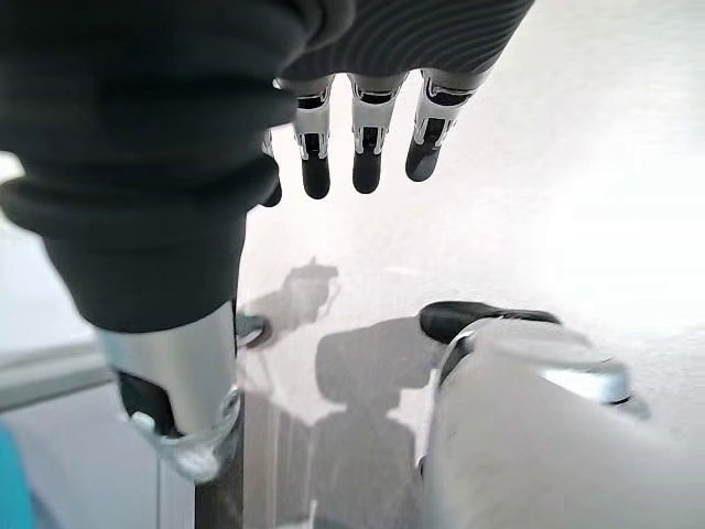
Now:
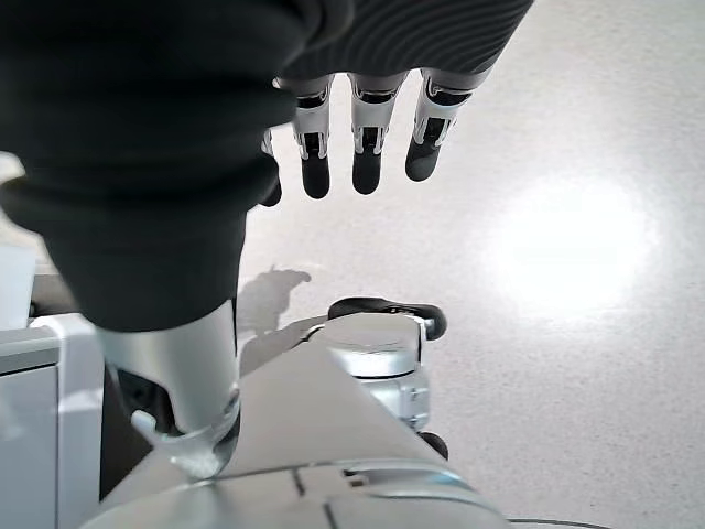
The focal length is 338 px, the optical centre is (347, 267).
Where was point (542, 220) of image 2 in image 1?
[690, 214]
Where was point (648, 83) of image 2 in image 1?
out of view
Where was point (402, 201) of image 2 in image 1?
[509, 193]
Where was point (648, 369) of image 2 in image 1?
out of view
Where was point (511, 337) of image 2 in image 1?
[647, 350]
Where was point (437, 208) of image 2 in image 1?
[554, 201]
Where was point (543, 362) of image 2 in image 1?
[688, 380]
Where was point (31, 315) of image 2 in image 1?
hidden
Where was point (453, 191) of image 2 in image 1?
[574, 180]
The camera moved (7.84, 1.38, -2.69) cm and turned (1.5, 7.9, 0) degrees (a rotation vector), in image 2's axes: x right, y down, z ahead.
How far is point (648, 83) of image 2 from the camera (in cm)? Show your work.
In image 1: out of view, so can't triangulate
Depth by eye: about 47.3 cm
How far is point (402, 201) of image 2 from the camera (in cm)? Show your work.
In image 1: (509, 193)
Lens distortion: small
With the camera's turn undone = (509, 193) rotated by (-1.5, -7.9, 0) degrees = (454, 206)
Parallax in x = 454 - 402 = 52 px
Pixels from centre = 454 - 347 = 107 px
Depth = (focal length * move right - pixels from centre * move ahead) / parallax = (338 * 7.84 - 107 * (-2.69)) / 52 = (2649.92 - (-287.83)) / 52 = 2937.75 / 52 = 56.5 cm
